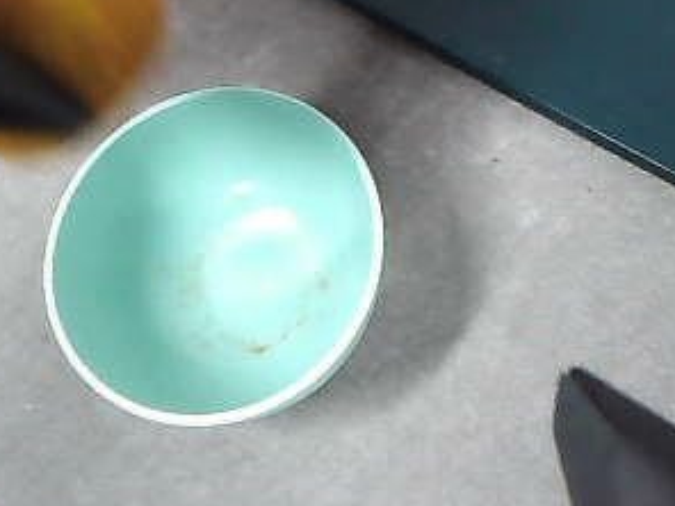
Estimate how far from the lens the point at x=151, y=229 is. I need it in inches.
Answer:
~15.6 inches
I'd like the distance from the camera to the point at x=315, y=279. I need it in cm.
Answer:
~39.1 centimetres
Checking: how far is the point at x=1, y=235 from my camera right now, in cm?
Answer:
~42.7 centimetres
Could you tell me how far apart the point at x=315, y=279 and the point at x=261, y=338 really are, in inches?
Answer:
~1.2 inches
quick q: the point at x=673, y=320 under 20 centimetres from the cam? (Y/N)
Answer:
N
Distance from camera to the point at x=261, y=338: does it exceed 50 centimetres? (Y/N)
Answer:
N
